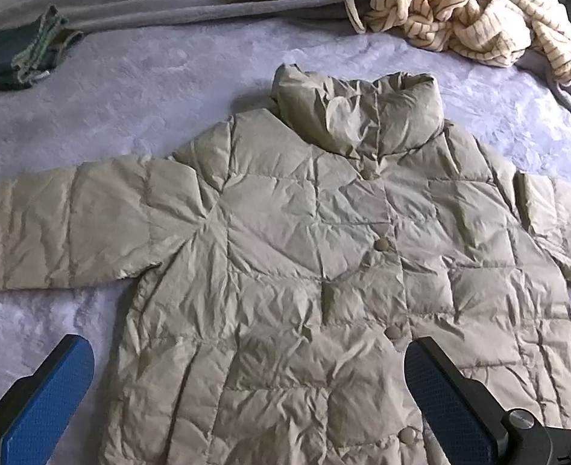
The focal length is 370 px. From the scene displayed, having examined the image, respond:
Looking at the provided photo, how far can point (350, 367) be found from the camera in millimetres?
310

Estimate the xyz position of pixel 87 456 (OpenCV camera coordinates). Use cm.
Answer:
(-19.1, 22.6, 28.3)

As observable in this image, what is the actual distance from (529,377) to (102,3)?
3.239 feet

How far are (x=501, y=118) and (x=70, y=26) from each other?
0.86m

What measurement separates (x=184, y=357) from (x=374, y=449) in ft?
0.63

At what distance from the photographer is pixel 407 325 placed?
1.138ft

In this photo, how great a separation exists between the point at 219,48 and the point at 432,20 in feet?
1.35

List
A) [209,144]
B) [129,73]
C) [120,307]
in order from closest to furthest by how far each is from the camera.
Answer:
[120,307]
[209,144]
[129,73]

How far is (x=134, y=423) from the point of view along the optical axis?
0.28 metres

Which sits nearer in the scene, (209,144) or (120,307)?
(120,307)

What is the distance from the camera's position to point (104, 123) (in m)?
0.48

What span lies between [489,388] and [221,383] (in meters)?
0.26

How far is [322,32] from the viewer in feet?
2.08

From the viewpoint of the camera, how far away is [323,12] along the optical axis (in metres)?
0.63

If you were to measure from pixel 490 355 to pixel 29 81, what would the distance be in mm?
812

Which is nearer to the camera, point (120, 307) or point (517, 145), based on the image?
point (120, 307)

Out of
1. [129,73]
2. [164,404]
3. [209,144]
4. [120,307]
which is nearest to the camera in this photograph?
[164,404]

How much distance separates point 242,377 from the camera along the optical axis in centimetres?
31.4

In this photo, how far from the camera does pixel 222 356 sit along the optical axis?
0.33 m

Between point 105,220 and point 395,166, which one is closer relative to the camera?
point 105,220

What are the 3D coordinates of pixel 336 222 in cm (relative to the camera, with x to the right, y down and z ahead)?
(5.8, -1.1, 41.9)

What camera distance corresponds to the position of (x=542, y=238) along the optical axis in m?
0.41

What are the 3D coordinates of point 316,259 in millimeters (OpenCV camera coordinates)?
(33, 29, 392)
